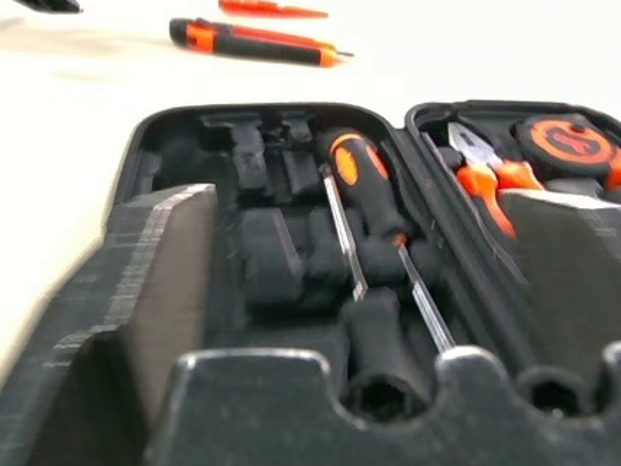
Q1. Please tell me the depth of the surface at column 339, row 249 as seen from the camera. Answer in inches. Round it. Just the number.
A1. 9

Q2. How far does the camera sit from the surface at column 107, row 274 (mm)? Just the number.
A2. 69

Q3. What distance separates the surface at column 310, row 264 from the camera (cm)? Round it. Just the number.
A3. 23

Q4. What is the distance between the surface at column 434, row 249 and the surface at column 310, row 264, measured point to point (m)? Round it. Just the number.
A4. 0.05

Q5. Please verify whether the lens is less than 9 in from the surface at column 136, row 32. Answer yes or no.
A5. No.

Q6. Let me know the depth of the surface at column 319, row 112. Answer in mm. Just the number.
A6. 310

